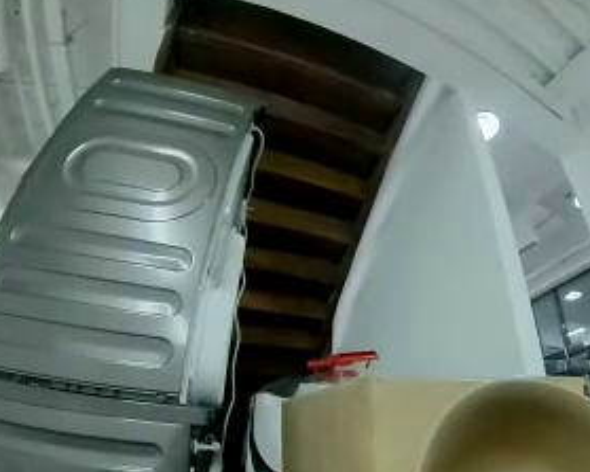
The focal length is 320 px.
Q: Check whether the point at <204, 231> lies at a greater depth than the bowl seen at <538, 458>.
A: Yes.
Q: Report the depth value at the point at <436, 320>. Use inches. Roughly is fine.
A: 44
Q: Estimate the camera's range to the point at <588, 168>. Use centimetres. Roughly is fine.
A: 134
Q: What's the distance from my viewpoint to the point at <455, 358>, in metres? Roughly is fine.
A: 0.94
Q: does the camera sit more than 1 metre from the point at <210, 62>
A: Yes.
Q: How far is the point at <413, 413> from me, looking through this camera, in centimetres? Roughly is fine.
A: 33
